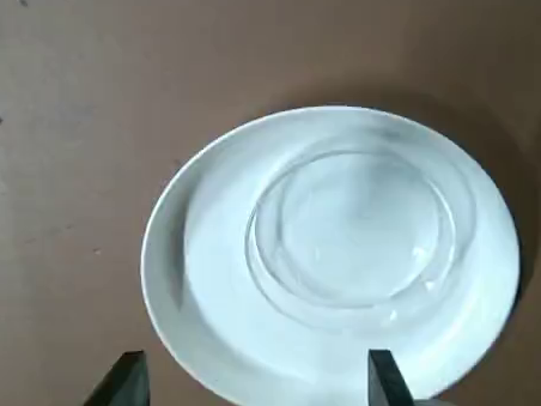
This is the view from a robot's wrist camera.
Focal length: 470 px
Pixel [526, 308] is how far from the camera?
about 250 mm
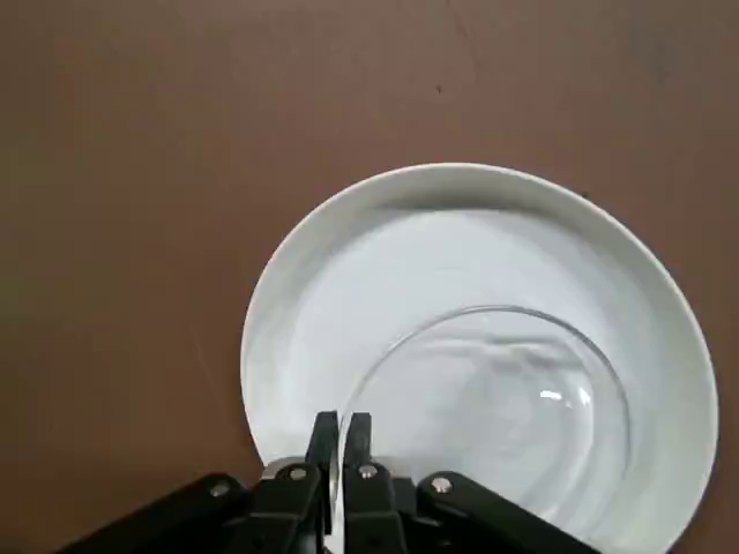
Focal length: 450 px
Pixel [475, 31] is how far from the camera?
about 173 mm
